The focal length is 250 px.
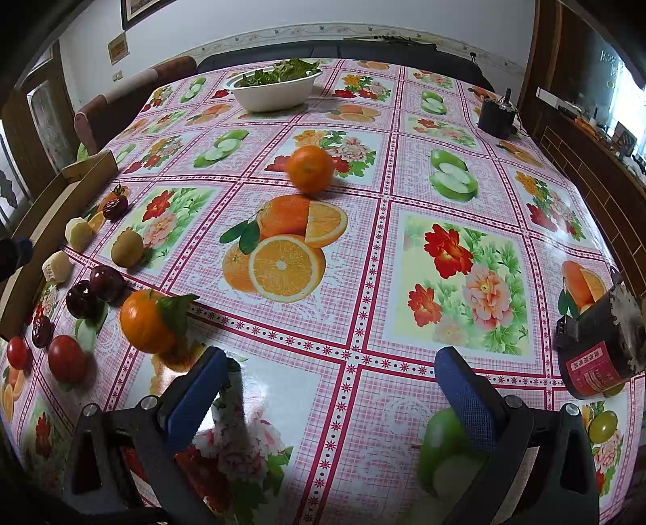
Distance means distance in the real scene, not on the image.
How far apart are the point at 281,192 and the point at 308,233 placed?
0.053 meters

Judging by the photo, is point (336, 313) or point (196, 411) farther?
point (336, 313)

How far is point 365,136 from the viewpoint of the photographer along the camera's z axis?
240mm

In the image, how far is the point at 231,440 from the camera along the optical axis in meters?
0.089

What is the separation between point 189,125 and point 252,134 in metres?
0.164

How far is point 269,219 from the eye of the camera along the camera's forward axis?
0.550 ft

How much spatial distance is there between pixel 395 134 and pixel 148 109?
58.8cm

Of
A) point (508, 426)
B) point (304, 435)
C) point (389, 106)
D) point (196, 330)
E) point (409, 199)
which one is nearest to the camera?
point (508, 426)

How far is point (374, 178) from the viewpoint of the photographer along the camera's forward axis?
196 mm

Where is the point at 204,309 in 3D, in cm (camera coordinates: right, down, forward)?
(-7.1, 1.8, 12.9)

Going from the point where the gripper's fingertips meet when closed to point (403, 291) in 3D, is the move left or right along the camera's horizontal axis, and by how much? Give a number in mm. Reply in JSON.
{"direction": "right", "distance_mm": 40}

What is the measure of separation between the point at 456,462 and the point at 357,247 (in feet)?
0.437

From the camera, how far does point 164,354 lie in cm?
11.2

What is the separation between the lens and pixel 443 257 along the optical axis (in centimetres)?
14.8

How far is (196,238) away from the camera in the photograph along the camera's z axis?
0.525 ft

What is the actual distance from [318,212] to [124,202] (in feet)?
0.664

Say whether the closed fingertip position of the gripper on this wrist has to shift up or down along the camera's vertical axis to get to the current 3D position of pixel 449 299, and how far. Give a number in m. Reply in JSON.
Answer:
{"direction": "up", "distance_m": 0.024}

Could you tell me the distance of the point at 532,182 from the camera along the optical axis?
0.662 feet

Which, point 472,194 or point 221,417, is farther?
point 472,194

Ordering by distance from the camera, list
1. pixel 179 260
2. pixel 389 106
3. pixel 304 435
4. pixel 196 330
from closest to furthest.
pixel 304 435
pixel 196 330
pixel 179 260
pixel 389 106

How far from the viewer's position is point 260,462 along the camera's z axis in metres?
0.084

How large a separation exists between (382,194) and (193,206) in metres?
0.156

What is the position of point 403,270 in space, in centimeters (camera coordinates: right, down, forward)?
(4.4, -0.5, 14.3)

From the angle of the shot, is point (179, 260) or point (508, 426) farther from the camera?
point (179, 260)

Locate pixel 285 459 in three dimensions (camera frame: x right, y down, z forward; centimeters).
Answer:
(-1.9, 7.8, 8.5)

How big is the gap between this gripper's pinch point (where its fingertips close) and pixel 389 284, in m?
0.047

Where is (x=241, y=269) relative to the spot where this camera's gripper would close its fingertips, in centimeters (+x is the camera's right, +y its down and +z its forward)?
(-5.4, -4.2, 1.5)
